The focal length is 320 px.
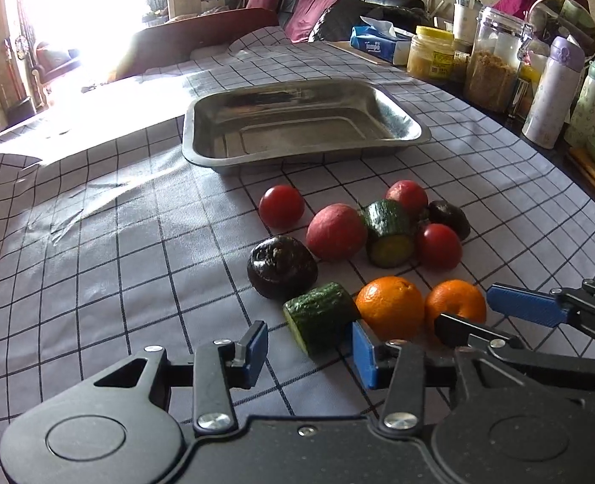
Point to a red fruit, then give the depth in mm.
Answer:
[335, 231], 197 mm

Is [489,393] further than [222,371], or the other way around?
[222,371]

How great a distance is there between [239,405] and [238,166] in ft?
0.660

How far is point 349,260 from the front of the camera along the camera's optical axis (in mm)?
224

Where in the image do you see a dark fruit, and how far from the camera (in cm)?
[281,265], 18.9 cm

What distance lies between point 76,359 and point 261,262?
5.81 inches

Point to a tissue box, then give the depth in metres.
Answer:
[374, 43], 0.582 metres

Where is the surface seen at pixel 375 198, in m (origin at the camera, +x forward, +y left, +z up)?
(0.272, -0.068, 0.038)

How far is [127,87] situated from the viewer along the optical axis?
516 millimetres

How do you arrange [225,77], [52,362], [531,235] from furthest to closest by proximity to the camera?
[225,77] → [531,235] → [52,362]

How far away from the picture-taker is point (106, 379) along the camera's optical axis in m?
0.072

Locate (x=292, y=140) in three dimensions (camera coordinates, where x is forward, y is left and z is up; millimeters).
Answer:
(338, 6, 112)

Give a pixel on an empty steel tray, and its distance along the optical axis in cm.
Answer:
[306,156], 28.4 cm

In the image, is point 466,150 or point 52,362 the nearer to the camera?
point 52,362

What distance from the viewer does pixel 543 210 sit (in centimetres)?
27.2

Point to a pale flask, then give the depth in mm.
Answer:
(549,95), 328 mm

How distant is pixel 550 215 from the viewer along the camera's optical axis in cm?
26.8

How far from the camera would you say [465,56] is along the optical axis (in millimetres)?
502

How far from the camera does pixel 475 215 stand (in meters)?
0.262

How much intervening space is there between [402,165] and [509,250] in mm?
139

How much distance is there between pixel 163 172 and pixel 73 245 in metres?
0.118

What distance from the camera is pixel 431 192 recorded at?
281 millimetres
